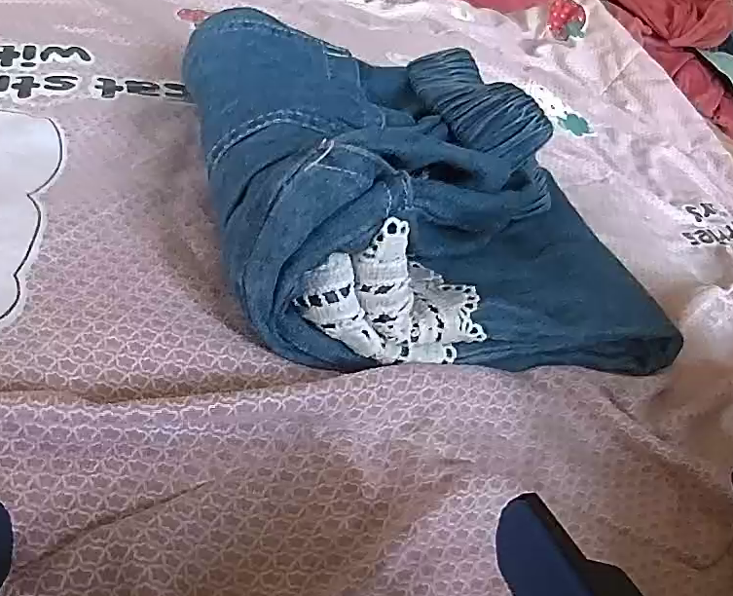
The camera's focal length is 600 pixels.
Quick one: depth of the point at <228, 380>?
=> It's 146 millimetres away.
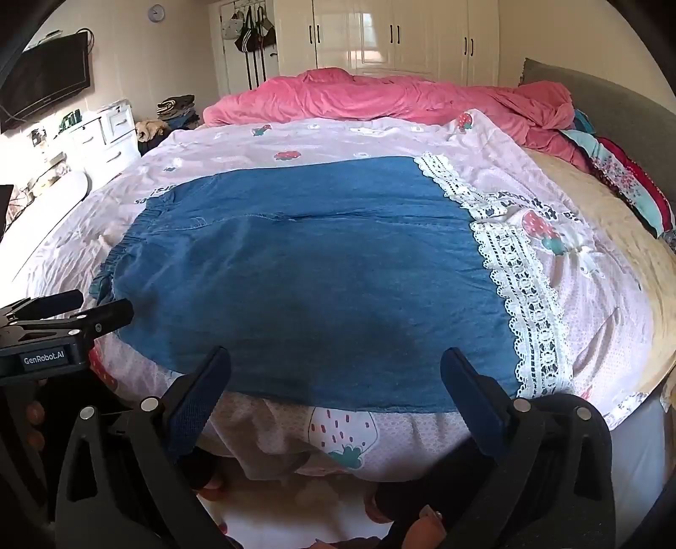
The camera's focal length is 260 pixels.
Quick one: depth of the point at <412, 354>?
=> It's 167 millimetres away.
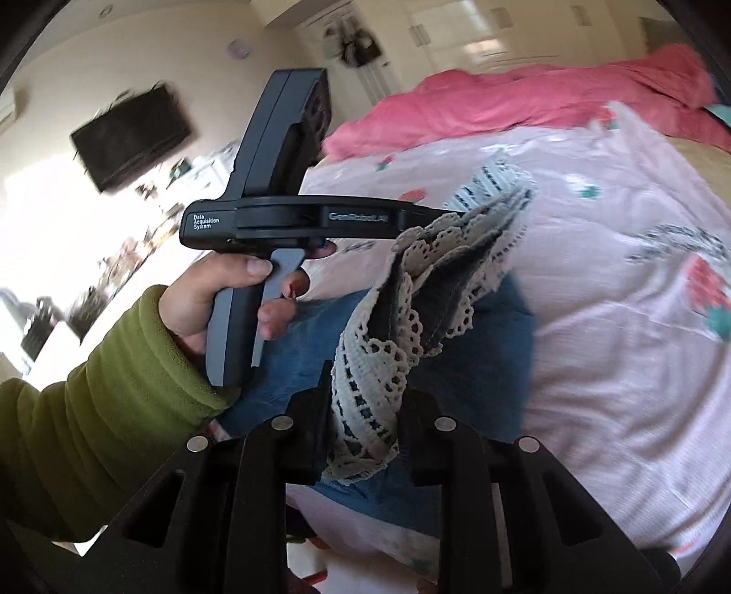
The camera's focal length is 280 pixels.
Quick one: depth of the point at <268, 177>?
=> It's 126 millimetres away.
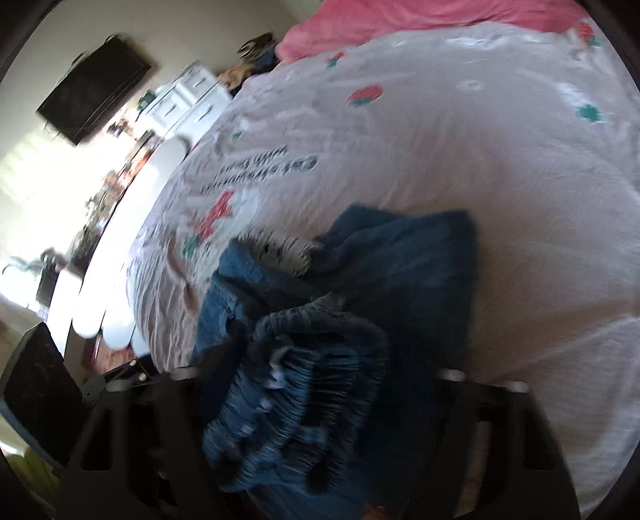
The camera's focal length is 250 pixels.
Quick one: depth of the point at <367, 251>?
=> It's 144 millimetres away.
